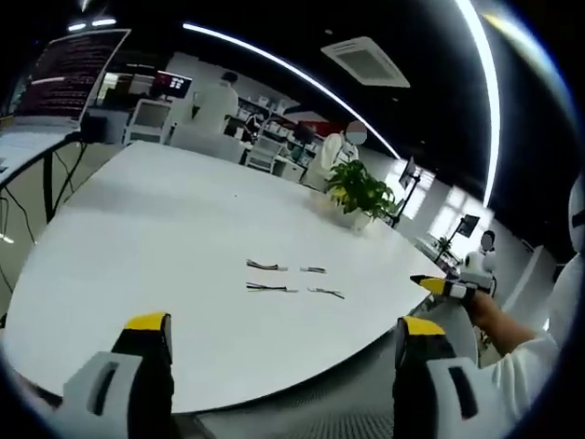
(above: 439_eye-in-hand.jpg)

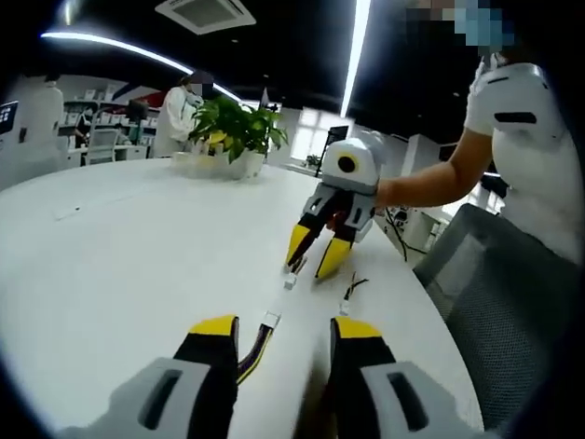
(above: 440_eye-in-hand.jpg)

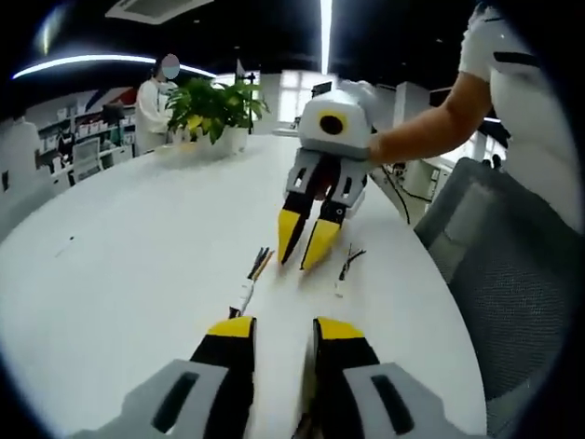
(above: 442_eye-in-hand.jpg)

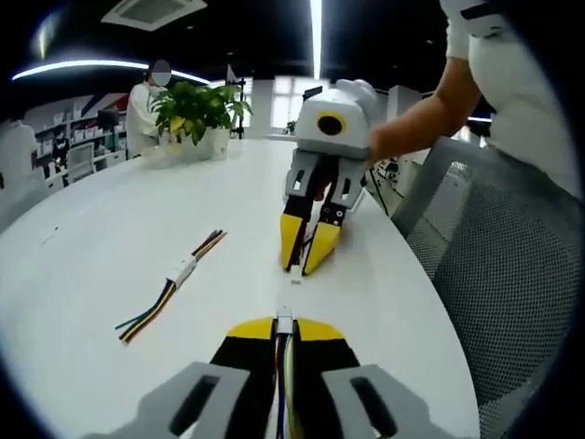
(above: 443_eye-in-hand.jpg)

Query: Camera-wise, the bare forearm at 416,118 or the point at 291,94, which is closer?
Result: The bare forearm at 416,118.
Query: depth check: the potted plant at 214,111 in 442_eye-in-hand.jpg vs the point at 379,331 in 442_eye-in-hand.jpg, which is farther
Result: The potted plant at 214,111 in 442_eye-in-hand.jpg.
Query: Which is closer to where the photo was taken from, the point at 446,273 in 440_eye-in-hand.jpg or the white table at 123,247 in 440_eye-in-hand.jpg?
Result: The white table at 123,247 in 440_eye-in-hand.jpg.
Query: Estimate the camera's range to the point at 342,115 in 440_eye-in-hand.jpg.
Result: 4.7 m.
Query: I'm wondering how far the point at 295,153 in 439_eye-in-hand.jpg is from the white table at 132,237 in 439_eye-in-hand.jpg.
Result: 5.0 m.
